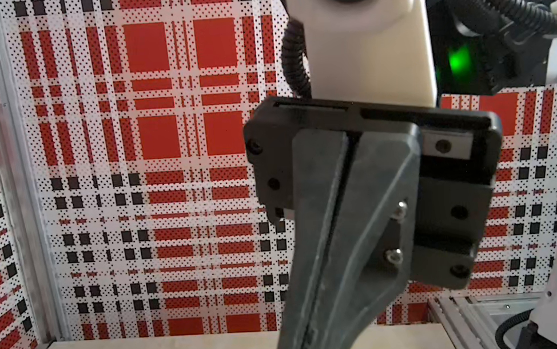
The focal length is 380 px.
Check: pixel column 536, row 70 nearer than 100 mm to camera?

No.

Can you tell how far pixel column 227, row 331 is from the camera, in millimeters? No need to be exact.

Around 775 mm.

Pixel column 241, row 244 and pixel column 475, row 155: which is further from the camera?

Pixel column 241, row 244.

